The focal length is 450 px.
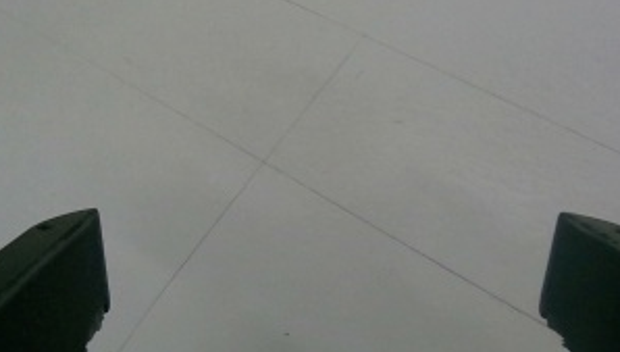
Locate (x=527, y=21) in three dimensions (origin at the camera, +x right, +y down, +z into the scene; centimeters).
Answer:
(11.7, -8.3, 25.8)

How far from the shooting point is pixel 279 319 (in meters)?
0.179

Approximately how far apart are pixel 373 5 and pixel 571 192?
0.140m

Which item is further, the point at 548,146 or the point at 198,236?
the point at 548,146

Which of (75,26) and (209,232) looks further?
(75,26)

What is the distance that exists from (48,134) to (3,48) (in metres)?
0.068

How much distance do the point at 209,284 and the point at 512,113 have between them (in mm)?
166

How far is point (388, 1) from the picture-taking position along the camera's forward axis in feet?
0.858

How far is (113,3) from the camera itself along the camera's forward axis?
257 millimetres

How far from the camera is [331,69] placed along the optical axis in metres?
0.238

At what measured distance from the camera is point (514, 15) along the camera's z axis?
0.260m

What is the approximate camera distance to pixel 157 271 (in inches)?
7.32

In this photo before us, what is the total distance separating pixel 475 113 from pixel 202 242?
0.144 meters

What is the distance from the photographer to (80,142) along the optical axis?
0.214 meters

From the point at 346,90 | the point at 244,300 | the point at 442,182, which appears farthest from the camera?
the point at 346,90

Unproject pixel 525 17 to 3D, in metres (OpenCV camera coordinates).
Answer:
(0.116, -0.085, 0.259)

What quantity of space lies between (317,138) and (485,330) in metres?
0.110

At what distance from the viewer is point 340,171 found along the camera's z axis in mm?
211

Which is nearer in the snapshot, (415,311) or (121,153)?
(415,311)

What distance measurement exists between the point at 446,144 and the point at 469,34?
0.072 metres

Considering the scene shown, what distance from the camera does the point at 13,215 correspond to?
7.69 inches

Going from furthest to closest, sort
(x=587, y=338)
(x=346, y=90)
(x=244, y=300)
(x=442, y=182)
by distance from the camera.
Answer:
(x=346, y=90)
(x=442, y=182)
(x=244, y=300)
(x=587, y=338)

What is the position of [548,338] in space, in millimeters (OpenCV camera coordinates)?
(94, 64, 180)
